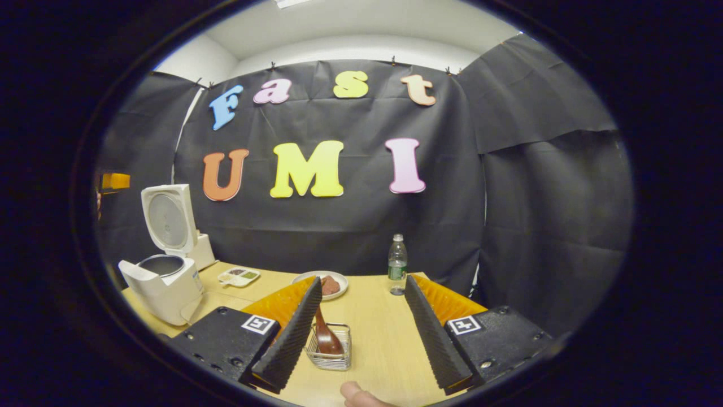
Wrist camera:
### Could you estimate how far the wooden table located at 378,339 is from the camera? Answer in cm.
29.8 cm

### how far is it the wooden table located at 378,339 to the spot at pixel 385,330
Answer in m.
0.037 m

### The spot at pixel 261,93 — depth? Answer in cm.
71.4 cm

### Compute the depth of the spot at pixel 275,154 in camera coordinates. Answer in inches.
30.1 in

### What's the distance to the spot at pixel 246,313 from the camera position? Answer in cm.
6.5 cm

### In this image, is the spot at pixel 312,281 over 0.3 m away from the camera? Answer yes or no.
no

